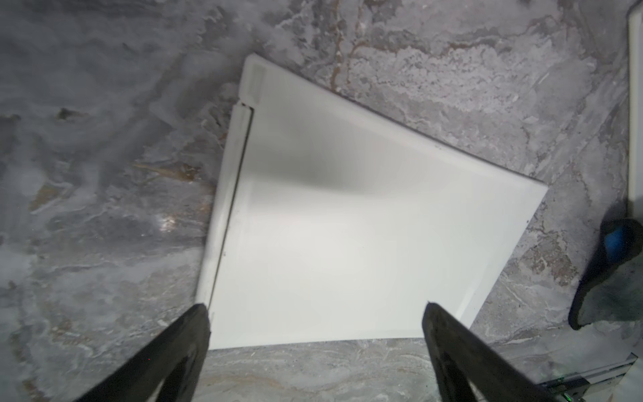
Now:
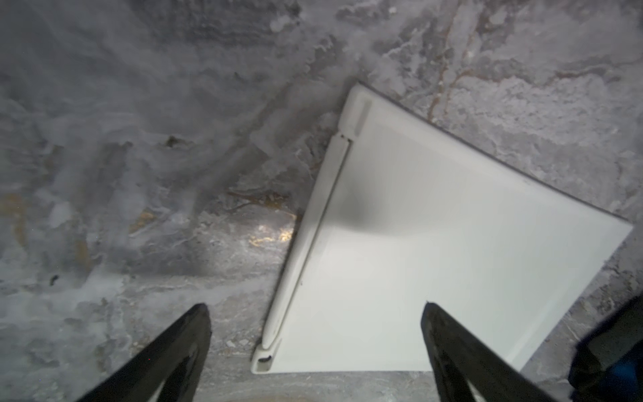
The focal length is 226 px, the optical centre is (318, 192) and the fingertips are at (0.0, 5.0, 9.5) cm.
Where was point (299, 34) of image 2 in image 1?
[185, 5]
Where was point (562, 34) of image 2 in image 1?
[449, 7]
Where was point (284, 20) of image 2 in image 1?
out of view
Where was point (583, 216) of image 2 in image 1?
[500, 179]
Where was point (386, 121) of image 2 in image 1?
[287, 89]
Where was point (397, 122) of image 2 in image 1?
[299, 91]
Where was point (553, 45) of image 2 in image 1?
[442, 17]
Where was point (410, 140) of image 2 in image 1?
[316, 108]
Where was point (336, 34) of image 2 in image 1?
[223, 5]
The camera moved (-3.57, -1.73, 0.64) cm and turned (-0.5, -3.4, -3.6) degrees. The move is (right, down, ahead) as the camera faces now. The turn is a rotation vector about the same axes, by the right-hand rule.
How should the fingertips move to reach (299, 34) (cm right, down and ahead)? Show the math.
In image 1: (185, 5)
Lens distortion: small
With the camera's turn undone = (185, 5) rotated by (0.5, 3.4, 3.6) degrees = (213, 0)
Shift in x = 213 - 299 = -86 px
Pixels from centre = 213 - 318 = -105 px
Depth = (focal length × move right - pixels from centre × move ahead) / shift = (226 × (-3.57) - (-105) × 0.64) / (-86) = (-806.82 - (-67.2)) / (-86) = -739.62 / (-86) = 8.6 cm
Right of the camera ≈ -0.7 cm
Down from the camera ≈ -5.6 cm
Offset = (right, down, depth) - fingertips = (-0.7, -5.6, 8.6) - (0.0, 5.0, 9.5) = (-0.7, -10.6, -0.9) cm
Between the fingers? no
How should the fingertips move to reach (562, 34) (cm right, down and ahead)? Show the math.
In image 1: (449, 7)
Lens distortion: small
With the camera's turn undone = (449, 7) rotated by (0.5, 3.4, 3.6) degrees = (481, 6)
Shift in x = 481 - 562 = -81 px
Pixels from centre = 481 - 318 = 163 px
Depth = (focal length × move right - pixels from centre × move ahead) / shift = (226 × (-3.57) - 163 × 0.64) / (-81) = (-806.82 - 104.32) / (-81) = -911.14 / (-81) = 11.2 cm
Right of the camera ≈ 12.2 cm
Down from the camera ≈ -7.3 cm
Offset = (right, down, depth) - fingertips = (12.2, -7.3, 11.2) - (0.0, 5.0, 9.5) = (12.2, -12.3, 1.7) cm
Between the fingers? no
